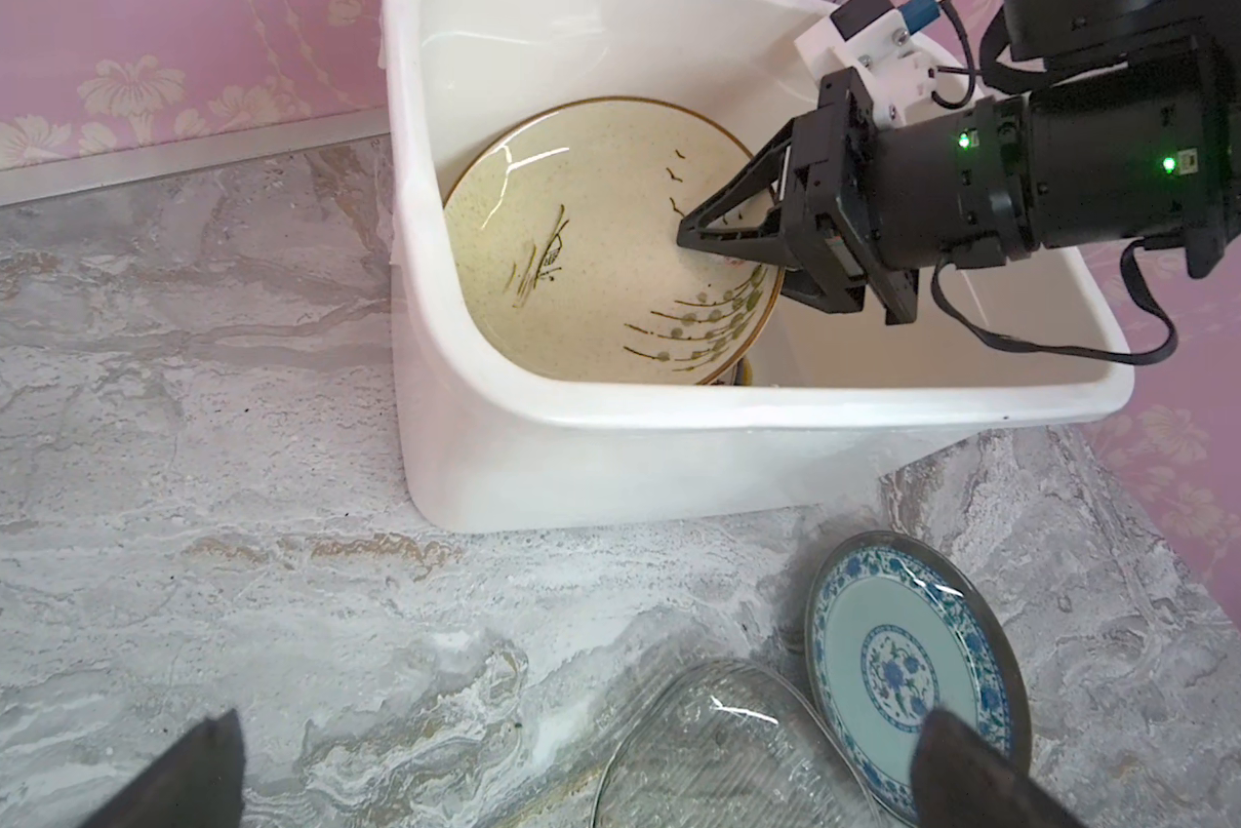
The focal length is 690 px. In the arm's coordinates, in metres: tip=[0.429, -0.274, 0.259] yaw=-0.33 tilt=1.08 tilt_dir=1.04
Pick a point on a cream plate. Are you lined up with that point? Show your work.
Cream plate: at (581, 230)
Where the gripper would land if it went straight down: (369, 807)
Offset right in the image ≈ 0.062 m
Offset up in the image ≈ 0.248 m
Image right, in the arm's axes = (cos(yaw), sin(yaw)) = (cos(-0.33), sin(-0.33)) = (0.946, -0.324)
Image up, in the arm's axes = (-sin(yaw), cos(yaw)) = (0.324, 0.946)
Move = offset right * image right + offset up * image up = 0.062 * (0.946, -0.324) + 0.248 * (0.324, 0.946) = (0.139, 0.215) m
New position = tip + move = (0.429, -0.274) + (0.139, 0.215) = (0.568, -0.059) m
Distance to move = sqrt(0.139^2 + 0.215^2) = 0.256 m
Lined up (within 0.02 m)? 0.256 >= 0.02, so no
